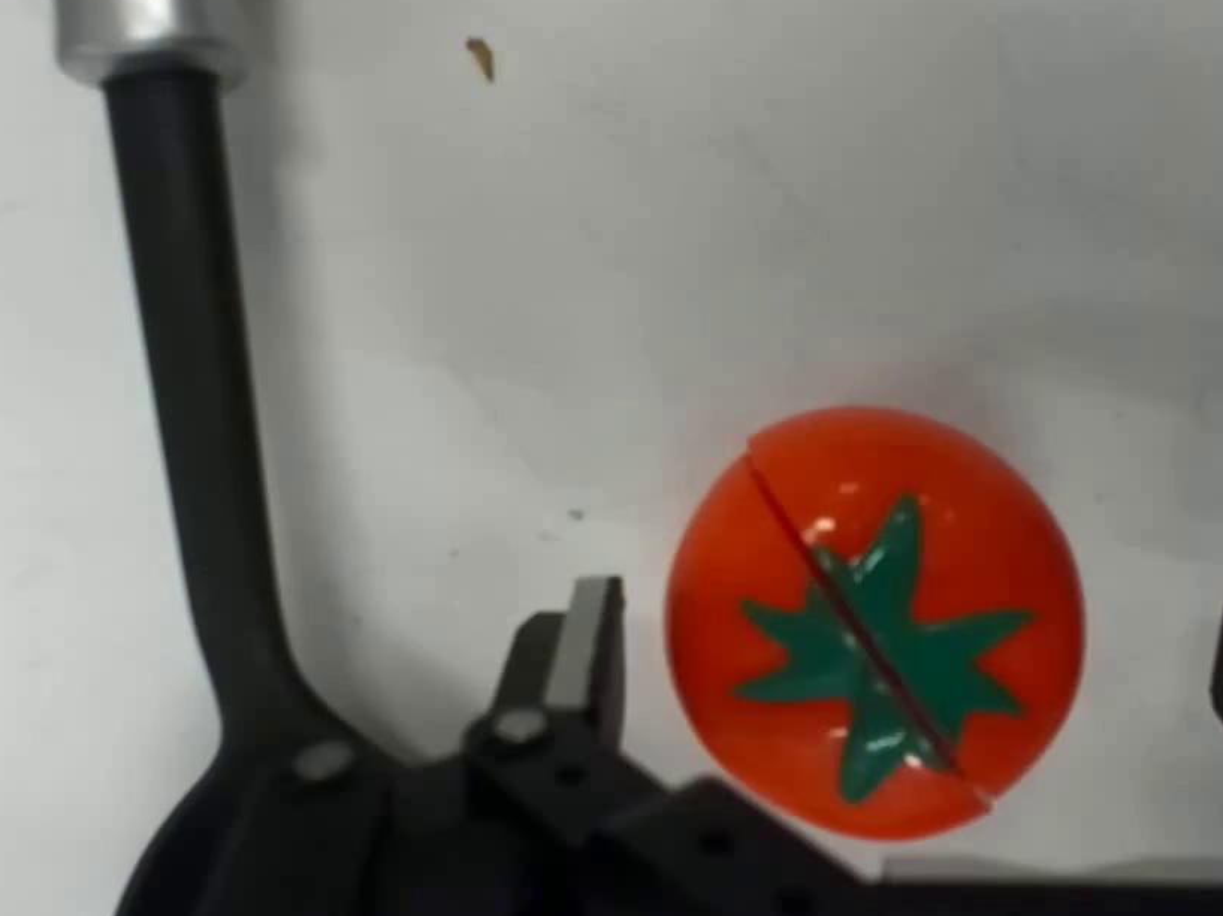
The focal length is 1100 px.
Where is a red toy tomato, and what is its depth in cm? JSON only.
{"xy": [872, 607], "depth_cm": 14.0}
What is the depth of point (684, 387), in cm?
18.1
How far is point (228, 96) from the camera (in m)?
0.178
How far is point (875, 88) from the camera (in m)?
0.170
